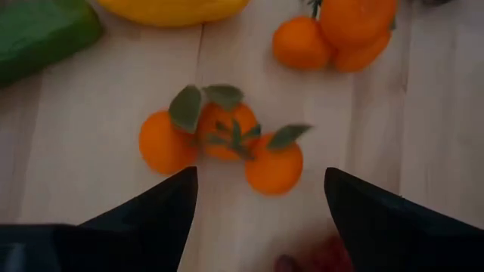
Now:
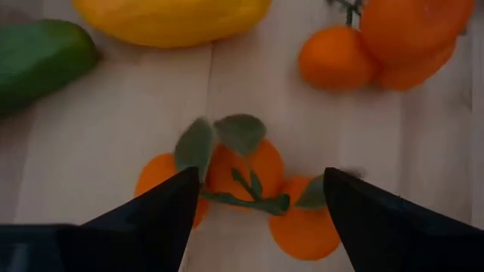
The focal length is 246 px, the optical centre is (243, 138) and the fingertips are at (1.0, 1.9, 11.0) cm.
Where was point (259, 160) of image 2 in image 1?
[238, 115]
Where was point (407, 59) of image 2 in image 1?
[352, 46]
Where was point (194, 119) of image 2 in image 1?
[185, 86]
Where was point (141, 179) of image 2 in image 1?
[144, 130]
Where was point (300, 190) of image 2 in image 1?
[270, 137]
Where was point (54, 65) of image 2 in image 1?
[66, 36]
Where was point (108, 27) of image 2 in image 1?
[113, 5]
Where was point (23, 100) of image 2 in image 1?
[35, 67]
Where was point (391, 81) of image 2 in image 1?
[344, 63]
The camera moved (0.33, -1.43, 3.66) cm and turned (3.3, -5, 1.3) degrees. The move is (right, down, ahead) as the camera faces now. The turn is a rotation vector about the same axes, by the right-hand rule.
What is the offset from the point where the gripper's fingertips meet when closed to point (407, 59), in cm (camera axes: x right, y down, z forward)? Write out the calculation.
Match in image 1: (352, 46)
Lens distortion: small
Corrected for the turn = (352, 46) rotated by (-3.3, 5, -1.3) degrees = (374, 56)
Disparity in x = 374 - 407 = -33 px
Pixels from centre = 374 - 243 = 131 px
Depth = (focal length · move right - pixels from centre · move ahead) / disparity = (246 · 0.33 - 131 · 3.66) / (-33) = (81.18 - 479.46) / (-33) = -398.28 / (-33) = 12.1 cm
Right of the camera = (x - centre x) · depth / focal length = (407 - 243) · 12.1 / 246 = 8.1 cm
Down from the camera = (y - centre y) · depth / focal length = (59 - 138) · 12.1 / 246 = -3.9 cm
Offset = (right, down, depth) - fingertips = (8.1, -3.9, 12.1) - (1.0, 1.9, 11.0) = (7.1, -5.8, 1.1) cm
Would closing now pinch that exact spot? no
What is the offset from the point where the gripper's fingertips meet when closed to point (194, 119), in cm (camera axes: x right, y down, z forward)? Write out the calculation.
Match in image 1: (185, 86)
Lens distortion: small, but the parallax is too slight for a reliable depth
Estimated depth ≈ 16.3 cm
Right of the camera = (x - centre x) · depth / focal length = (194 - 243) · 16.3 / 246 = -3.2 cm
Down from the camera = (y - centre y) · depth / focal length = (119 - 138) · 16.3 / 246 = -1.3 cm
Offset = (right, down, depth) - fingertips = (-3.2, -1.3, 16.3) - (1.0, 1.9, 11.0) = (-4.2, -3.2, 5.3) cm
Would closing now pinch that exact spot? no
